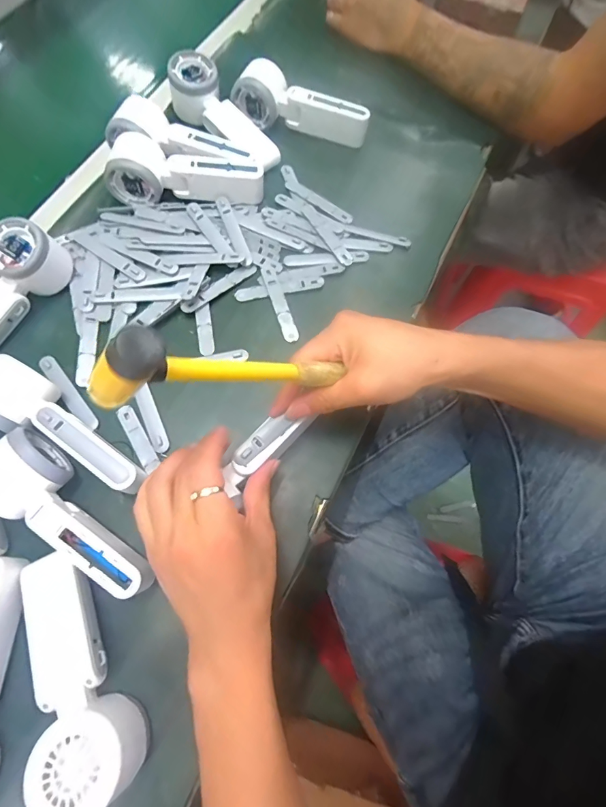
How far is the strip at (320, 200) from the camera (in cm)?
46.8
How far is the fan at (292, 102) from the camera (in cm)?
49.2
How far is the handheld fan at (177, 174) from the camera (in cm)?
43.8
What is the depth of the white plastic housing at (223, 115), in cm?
47.4
